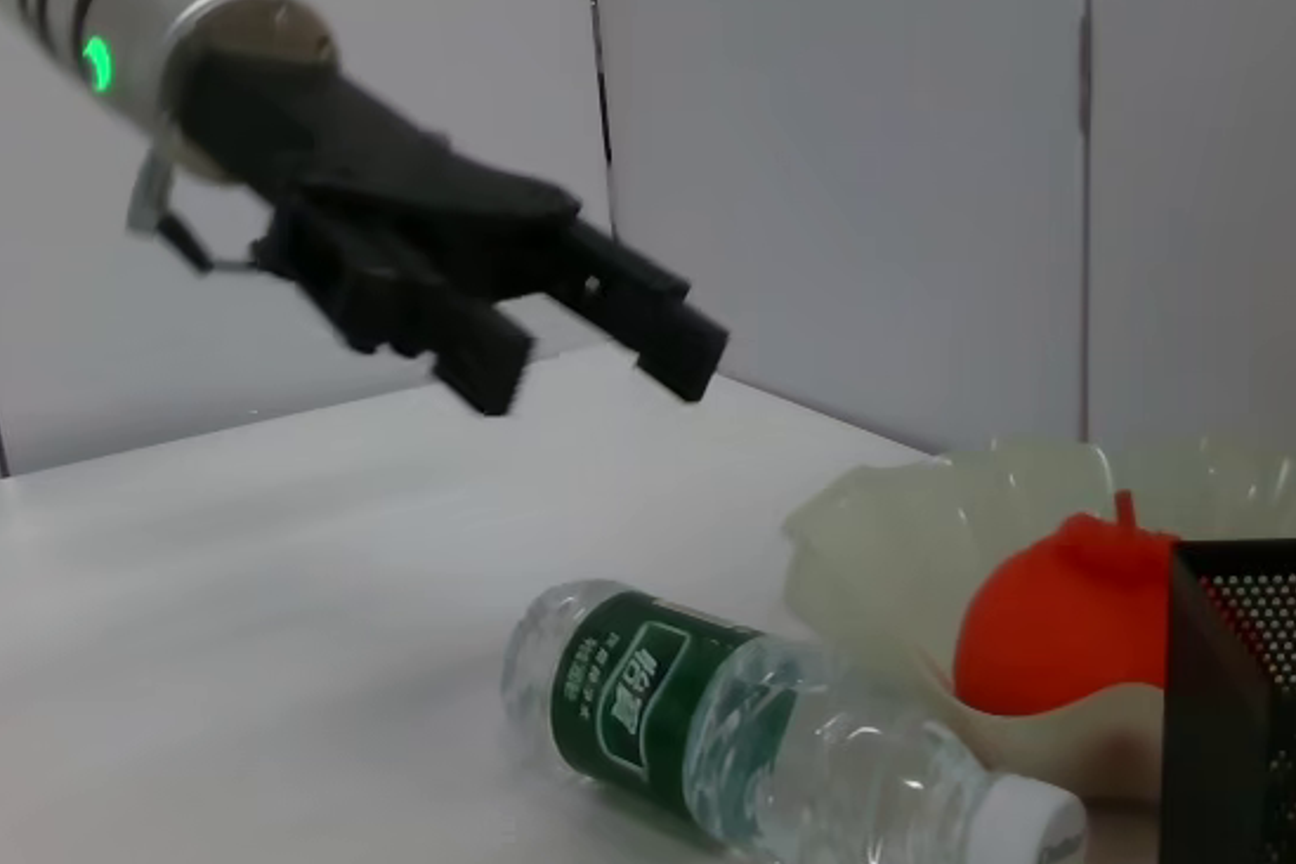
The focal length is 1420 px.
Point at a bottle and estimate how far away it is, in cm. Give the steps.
Location: (751, 730)
Edges: (748, 856), (842, 658)
Size in pixels = √((842 − 748)² + (856 − 658)²) = 219 px
Actual size ≈ 6.0 cm
Distance from the camera = focal length × actual size ÷ size in pixels = 1420 × 6.0 ÷ 219 = 38.9 cm
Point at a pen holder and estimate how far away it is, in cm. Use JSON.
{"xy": [1238, 728], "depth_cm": 28.8}
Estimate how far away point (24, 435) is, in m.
0.865
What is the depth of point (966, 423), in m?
0.702
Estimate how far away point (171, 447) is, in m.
0.863
